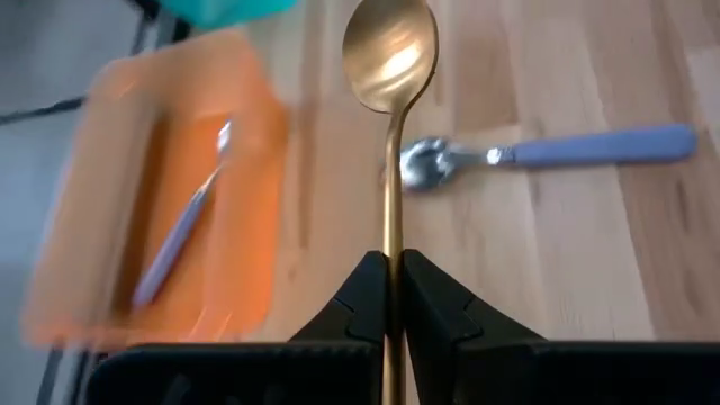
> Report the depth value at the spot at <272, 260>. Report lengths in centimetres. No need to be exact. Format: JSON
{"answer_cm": 24}
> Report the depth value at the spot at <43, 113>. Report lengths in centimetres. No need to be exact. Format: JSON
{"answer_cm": 200}
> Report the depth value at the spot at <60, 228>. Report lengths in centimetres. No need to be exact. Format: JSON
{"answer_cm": 23}
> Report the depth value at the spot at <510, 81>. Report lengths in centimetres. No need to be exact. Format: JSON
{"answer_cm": 23}
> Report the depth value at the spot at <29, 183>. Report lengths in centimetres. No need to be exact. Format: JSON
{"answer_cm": 184}
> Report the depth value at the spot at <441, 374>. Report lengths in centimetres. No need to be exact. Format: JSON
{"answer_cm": 7}
